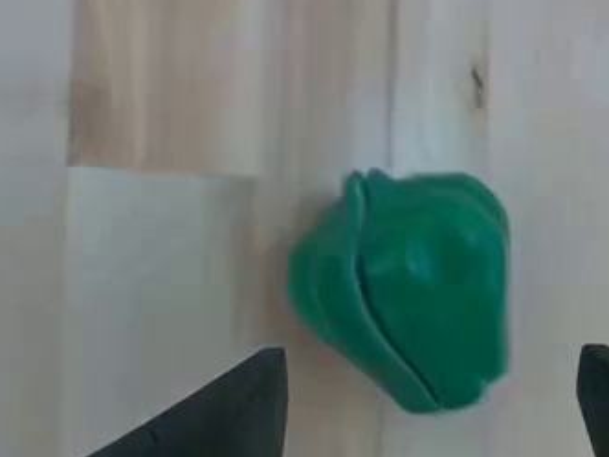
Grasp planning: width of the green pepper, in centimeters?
4.6cm
